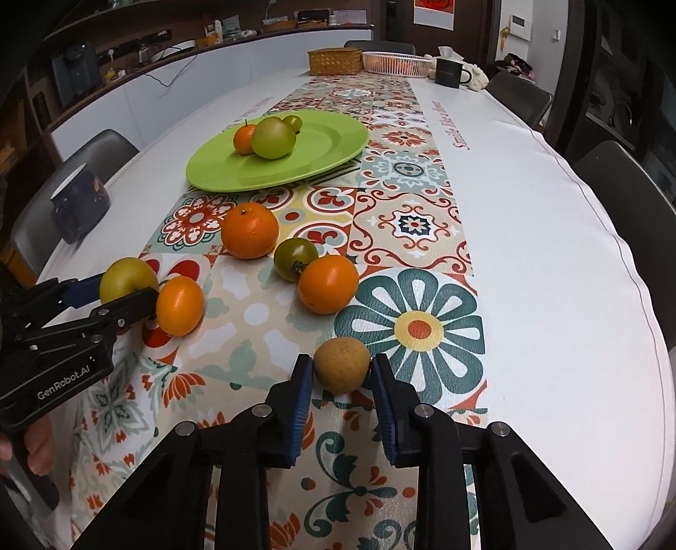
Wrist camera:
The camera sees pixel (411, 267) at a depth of 6.9 in.
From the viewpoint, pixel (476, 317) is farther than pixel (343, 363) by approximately 1.4 in.
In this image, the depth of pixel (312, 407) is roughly 5.0 in.
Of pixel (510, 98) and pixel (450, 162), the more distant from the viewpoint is pixel (510, 98).
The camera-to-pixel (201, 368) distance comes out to 5.4 in.
